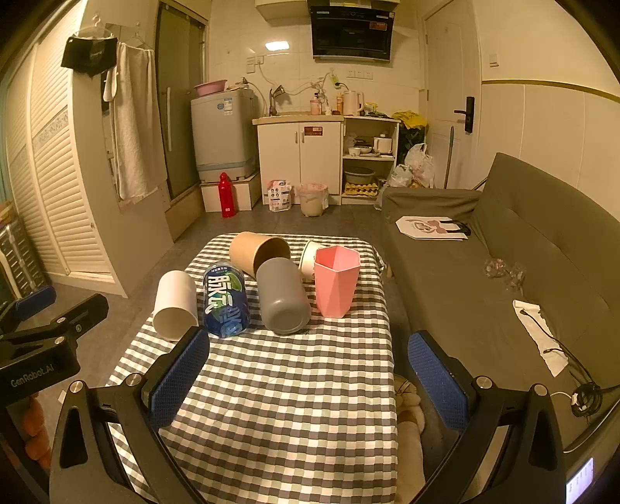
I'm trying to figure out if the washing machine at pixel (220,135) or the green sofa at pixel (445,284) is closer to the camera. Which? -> green sofa
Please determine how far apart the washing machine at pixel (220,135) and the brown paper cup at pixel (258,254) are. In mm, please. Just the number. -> 1756
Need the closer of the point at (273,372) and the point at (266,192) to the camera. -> point at (273,372)
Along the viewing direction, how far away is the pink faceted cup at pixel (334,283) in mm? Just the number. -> 309
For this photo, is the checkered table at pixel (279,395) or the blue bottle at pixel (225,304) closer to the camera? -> checkered table
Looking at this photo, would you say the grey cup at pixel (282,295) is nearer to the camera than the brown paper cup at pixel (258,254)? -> Yes.
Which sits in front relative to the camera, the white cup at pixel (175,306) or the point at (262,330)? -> white cup at pixel (175,306)
